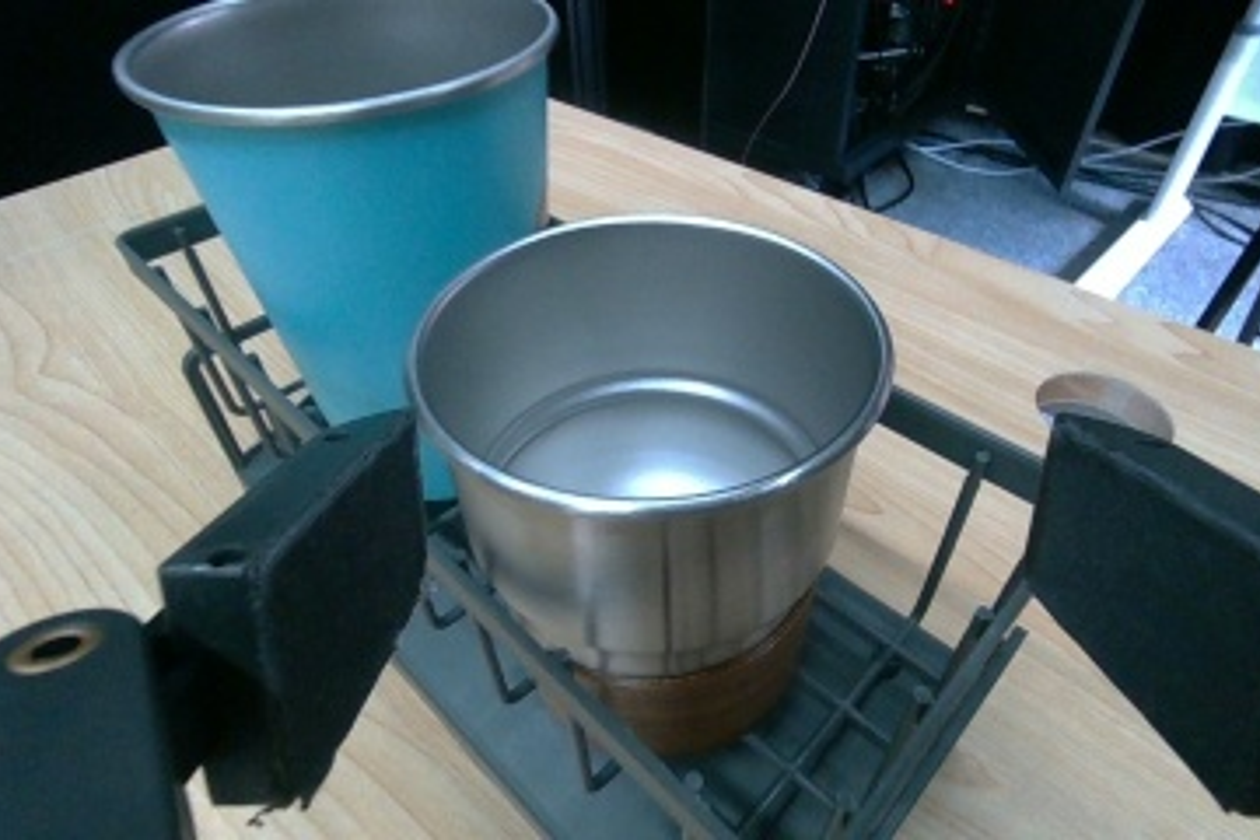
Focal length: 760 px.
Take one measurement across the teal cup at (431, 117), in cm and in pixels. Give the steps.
Physical size: about 7.6 cm
Endpoints: (230, 243), (556, 39)
Apparent size = sqrt((556 - 230)^2 + (243 - 39)^2) = 385 px
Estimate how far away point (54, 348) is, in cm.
34.0
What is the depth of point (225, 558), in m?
0.06
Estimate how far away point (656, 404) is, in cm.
16.6
